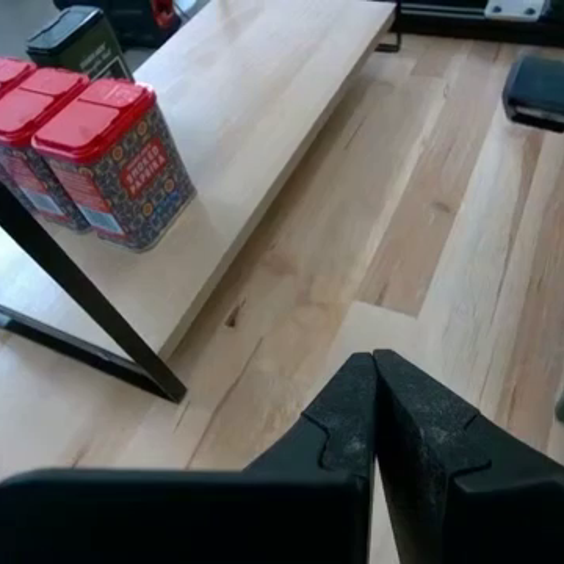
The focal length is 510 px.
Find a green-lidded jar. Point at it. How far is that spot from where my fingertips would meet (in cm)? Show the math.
Where the fingertips would meet: pixel (366, 374), depth ≈ 11.0 cm
Green-lidded jar: pixel (74, 44), depth ≈ 34.1 cm
Ahead = object depth − fingertip depth = 34.1 − 11.0 = 23.1 cm
Right of the fingertips ≈ -17.7 cm
Down from the fingertips ≈ -18.3 cm
Total distance = √(ahead² + right² + down²) = √(23.1² + (-17.7)² + (-18.3)²) = 34.4 cm
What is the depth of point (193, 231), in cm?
33.1
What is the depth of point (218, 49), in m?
0.46
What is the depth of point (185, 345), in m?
0.33
